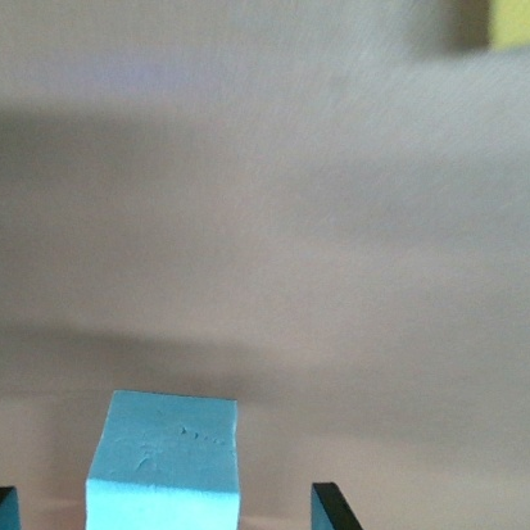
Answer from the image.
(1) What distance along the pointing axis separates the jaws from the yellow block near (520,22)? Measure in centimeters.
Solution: 2.1 centimeters.
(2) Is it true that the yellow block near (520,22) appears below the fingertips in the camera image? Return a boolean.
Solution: False.
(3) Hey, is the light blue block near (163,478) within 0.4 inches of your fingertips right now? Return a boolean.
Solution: False
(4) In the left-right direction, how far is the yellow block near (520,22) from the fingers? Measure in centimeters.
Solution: 12.0 centimeters to the right.
